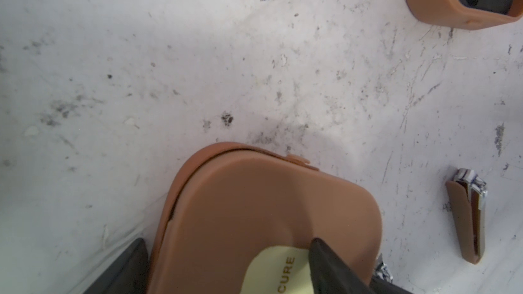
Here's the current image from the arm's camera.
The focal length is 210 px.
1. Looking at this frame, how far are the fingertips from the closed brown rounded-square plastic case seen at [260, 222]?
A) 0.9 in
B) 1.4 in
A
